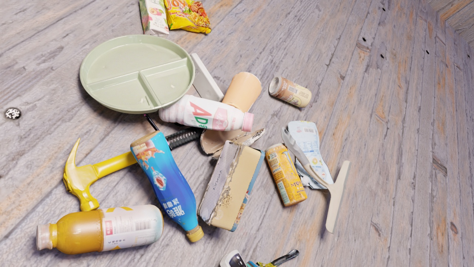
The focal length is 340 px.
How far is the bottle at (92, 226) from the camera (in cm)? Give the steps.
Edge pixels: (36, 238), (163, 222)
Physical size across the view ≈ 20.9 cm
Apparent size = √((163 - 36)² + (238 - 222)²) = 128 px
Depth = focal length · physical size / apparent size = 340 · 20.9 / 128 = 55.5 cm
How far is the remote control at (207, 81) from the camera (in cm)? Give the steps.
Edge pixels: (190, 54), (221, 101)
Physical size across the view ≈ 13.6 cm
Apparent size = √((221 - 190)² + (101 - 54)²) = 56 px
Depth = focal length · physical size / apparent size = 340 · 13.6 / 56 = 82.6 cm
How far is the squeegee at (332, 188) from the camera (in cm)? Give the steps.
Edge pixels: (283, 128), (333, 231)
Physical size across the view ≈ 28.6 cm
Apparent size = √((333 - 283)² + (231 - 128)²) = 114 px
Depth = focal length · physical size / apparent size = 340 · 28.6 / 114 = 85.3 cm
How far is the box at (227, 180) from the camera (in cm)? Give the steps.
Edge pixels: (246, 146), (214, 226)
Physical size across the view ≈ 17.1 cm
Apparent size = √((246 - 214)² + (226 - 146)²) = 86 px
Depth = focal length · physical size / apparent size = 340 · 17.1 / 86 = 67.6 cm
